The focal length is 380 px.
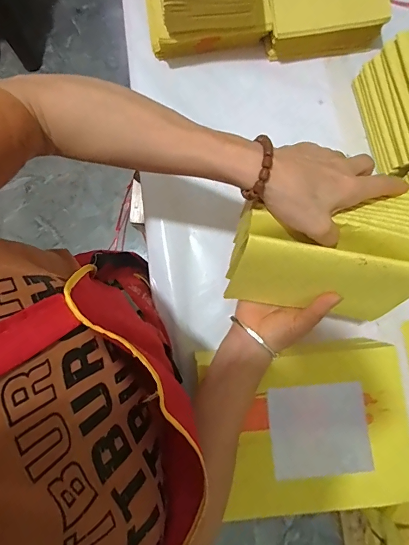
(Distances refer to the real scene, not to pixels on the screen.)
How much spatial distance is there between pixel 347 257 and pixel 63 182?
52.17 inches

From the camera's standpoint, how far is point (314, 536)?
4.616 ft

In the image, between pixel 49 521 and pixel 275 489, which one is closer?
pixel 49 521

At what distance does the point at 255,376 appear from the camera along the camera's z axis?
1.289ft

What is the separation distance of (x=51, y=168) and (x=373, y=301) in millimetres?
1356

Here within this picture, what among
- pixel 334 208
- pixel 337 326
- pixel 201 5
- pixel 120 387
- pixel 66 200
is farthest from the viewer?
pixel 66 200

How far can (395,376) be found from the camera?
1.477 ft

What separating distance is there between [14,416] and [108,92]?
222mm

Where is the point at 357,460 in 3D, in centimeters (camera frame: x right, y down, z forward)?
(16.0, 19.2, 44.5)

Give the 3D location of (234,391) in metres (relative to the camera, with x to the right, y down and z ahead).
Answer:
(0.027, 0.110, 0.390)

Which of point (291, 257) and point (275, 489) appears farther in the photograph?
point (275, 489)

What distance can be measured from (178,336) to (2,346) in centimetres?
32.2

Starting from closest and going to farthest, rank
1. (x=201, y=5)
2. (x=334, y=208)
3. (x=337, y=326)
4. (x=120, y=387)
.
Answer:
(x=120, y=387) < (x=334, y=208) < (x=201, y=5) < (x=337, y=326)

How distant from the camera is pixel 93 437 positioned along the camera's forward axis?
9.21 inches

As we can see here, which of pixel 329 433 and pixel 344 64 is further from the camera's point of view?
pixel 344 64

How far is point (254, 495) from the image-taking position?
44.1 centimetres

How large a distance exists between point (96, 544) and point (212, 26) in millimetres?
536

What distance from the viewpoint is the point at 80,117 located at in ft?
0.861

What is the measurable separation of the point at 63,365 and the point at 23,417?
1.38 inches

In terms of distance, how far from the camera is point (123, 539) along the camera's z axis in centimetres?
22.6

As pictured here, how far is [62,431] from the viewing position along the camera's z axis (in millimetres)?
217

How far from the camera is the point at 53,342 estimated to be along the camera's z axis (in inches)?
8.79

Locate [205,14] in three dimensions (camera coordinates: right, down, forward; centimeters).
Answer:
(0.1, -32.8, 43.0)
